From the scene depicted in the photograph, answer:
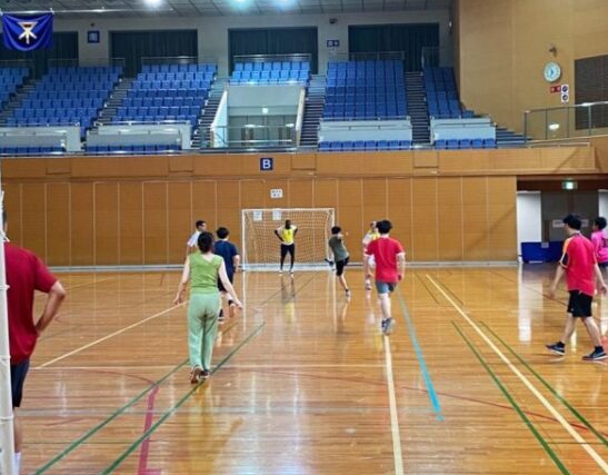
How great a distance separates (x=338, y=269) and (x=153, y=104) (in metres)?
17.9

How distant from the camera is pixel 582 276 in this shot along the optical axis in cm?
923

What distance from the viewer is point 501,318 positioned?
13372 mm

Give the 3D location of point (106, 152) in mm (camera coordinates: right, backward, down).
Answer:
(-7337, -28465, -3139)

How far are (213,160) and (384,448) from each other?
22840 mm

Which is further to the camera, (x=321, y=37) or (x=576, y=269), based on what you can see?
(x=321, y=37)

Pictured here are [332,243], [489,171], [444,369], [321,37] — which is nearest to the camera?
[444,369]

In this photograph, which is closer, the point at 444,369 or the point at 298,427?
the point at 298,427

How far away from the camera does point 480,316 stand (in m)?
13.8

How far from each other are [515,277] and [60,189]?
1662cm

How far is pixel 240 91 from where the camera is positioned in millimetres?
33586

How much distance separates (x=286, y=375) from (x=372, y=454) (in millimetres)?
3117

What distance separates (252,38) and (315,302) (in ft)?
76.1

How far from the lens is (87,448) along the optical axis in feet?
20.1

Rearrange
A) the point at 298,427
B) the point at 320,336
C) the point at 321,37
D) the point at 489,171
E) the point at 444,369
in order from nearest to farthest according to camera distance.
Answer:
the point at 298,427
the point at 444,369
the point at 320,336
the point at 489,171
the point at 321,37

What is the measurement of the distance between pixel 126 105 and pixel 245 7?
7142mm

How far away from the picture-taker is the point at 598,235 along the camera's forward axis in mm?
16877

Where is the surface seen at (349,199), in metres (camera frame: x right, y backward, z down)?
(1.66, -27.88, -1.38)

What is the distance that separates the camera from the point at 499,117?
29773 millimetres

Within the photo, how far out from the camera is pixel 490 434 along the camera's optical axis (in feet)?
20.7

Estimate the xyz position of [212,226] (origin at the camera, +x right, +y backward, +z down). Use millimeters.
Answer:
(-3358, -28318, -416)

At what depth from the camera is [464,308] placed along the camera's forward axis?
14981 mm

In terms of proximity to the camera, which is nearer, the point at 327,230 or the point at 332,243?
the point at 332,243
